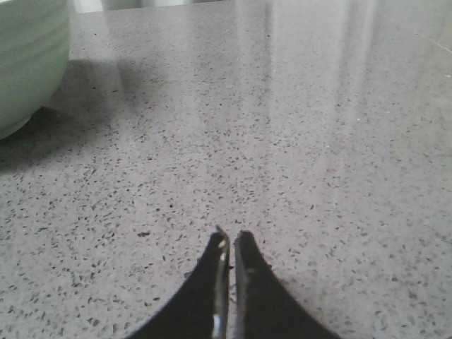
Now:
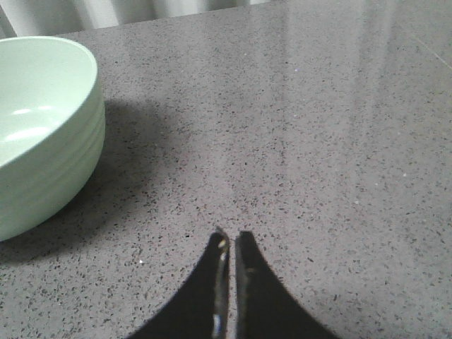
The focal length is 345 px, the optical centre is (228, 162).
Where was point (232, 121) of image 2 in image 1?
[209, 74]
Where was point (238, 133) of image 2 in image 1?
[215, 82]
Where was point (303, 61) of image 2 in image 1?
[285, 35]
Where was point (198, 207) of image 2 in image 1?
[164, 137]
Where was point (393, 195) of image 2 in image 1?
[376, 127]
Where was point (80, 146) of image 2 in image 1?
[33, 43]
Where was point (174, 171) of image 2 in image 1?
[141, 110]
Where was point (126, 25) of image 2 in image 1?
[110, 11]
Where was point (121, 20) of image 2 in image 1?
[106, 8]
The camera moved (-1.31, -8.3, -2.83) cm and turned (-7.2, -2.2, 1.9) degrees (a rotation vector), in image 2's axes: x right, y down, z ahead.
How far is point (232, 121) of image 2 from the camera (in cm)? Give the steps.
Same point in image 1: (209, 74)
Lens distortion: small
With the camera's turn undone = (209, 74) rotated by (7.2, 2.2, -1.9) degrees = (218, 27)
Shift in y = 27 - 121 = -94 px
Pixels from centre = 27 - 162 = -135 px
Depth = (focal length * move down - pixels from centre * move ahead) / shift = (345 * (-8.3) - (-135) * (-2.83)) / (-94) = (-2863.5 - 382.05) / (-94) = -3245.55 / (-94) = 34.5 cm
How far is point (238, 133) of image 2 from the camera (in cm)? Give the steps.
Same point in image 1: (215, 82)
Lens distortion: small
With the camera's turn undone = (215, 82) rotated by (7.2, 2.2, -1.9) degrees = (225, 35)
Shift in y = 35 - 133 = -98 px
Pixels from centre = 35 - 162 = -127 px
Depth = (focal length * move down - pixels from centre * move ahead) / shift = (345 * (-8.3) - (-127) * (-2.83)) / (-98) = (-2863.5 - 359.41) / (-98) = -3222.91 / (-98) = 32.9 cm
